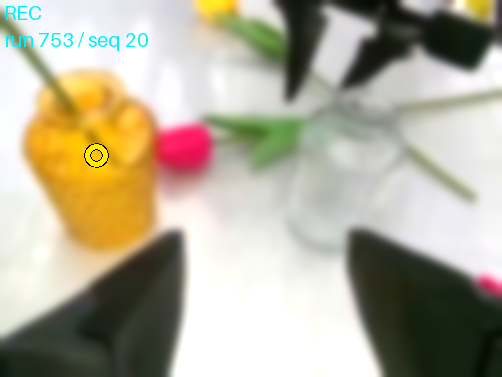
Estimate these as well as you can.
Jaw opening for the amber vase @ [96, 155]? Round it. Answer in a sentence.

Width-wise, the amber vase @ [96, 155] comes in at 0.07 m.

